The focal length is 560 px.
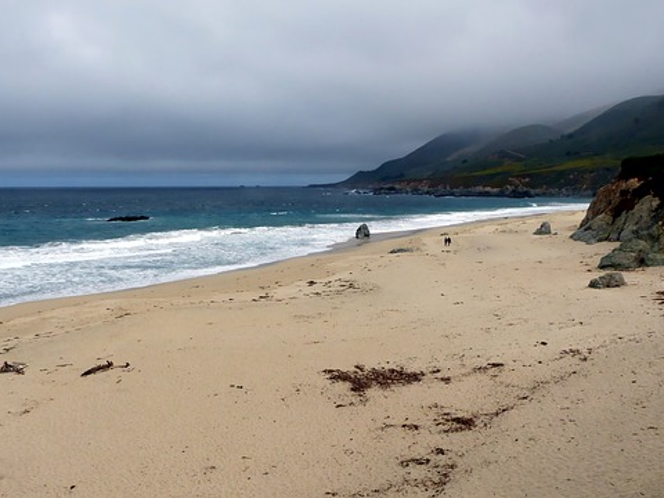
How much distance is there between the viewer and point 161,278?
2856 cm

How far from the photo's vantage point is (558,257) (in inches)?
1099

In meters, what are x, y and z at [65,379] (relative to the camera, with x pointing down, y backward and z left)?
(2.81, -11.85, 5.72)

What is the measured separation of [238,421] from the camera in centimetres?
945

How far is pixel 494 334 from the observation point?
13885mm

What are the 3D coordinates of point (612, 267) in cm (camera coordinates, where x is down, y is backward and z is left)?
(74, -2259, -1104)

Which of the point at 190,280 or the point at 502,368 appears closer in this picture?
the point at 502,368

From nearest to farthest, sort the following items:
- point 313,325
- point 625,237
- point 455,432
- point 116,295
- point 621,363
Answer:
point 455,432, point 621,363, point 313,325, point 116,295, point 625,237

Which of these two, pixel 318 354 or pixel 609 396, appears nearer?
pixel 609 396

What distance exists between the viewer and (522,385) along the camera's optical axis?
10.4 metres

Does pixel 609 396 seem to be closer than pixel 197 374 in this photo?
Yes

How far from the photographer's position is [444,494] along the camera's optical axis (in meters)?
7.00

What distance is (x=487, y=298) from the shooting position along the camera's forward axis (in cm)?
1853

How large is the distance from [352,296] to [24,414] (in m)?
12.2

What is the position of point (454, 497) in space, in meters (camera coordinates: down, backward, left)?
(3.03, -6.91, -1.49)

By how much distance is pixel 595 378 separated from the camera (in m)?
10.3

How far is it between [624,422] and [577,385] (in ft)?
5.44

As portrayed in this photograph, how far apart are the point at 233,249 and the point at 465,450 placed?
112ft

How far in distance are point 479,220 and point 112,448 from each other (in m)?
61.4

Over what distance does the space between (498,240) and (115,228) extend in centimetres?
4177

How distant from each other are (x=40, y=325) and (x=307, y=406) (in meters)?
11.9

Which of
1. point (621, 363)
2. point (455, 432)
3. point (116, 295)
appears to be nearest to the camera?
point (455, 432)

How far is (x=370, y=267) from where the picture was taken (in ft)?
92.4
